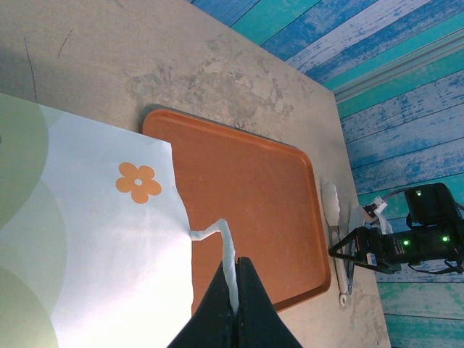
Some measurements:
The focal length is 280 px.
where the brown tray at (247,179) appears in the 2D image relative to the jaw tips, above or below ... Above.
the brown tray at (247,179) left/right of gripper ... Right.
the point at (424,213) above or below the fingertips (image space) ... Above.
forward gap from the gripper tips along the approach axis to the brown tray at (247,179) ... 13 inches.
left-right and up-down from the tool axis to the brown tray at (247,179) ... 1 inch to the right; 5 inches down.
